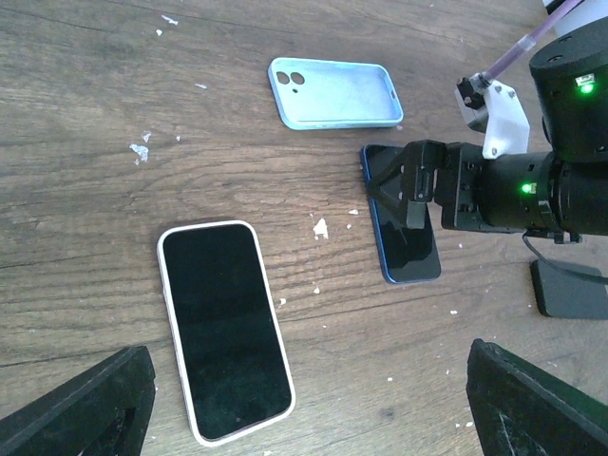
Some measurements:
How far is the white phone case seen at [269, 422] beyond where the jaws currently end, along the gripper axis (m)? Tell me briefly.
Approximately 0.108 m.
You're looking through the wrist camera. How would you move to aim straight at the white phone case seen at [269, 422] (m)? Tell me briefly.
Shift 0.028 m left and 0.160 m down.
